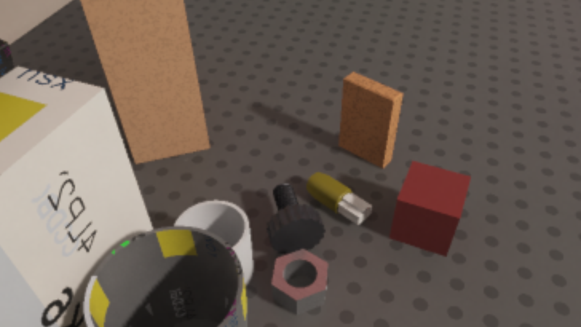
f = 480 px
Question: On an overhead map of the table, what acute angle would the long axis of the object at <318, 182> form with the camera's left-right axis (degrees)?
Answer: roughly 44 degrees

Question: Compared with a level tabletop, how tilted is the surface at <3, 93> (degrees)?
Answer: roughly 0 degrees

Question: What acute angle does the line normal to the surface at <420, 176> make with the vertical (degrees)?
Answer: roughly 0 degrees

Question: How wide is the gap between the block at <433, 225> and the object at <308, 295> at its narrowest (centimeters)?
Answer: roughly 4cm

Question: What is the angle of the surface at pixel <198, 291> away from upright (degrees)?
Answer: roughly 8 degrees

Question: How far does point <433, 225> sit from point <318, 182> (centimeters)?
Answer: roughly 7cm

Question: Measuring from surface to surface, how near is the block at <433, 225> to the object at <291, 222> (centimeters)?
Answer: roughly 4cm

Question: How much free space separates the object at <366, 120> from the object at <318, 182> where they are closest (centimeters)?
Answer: roughly 4cm

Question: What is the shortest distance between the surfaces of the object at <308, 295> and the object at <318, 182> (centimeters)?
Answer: roughly 4cm

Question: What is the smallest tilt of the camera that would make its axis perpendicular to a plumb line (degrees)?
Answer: roughly 43 degrees

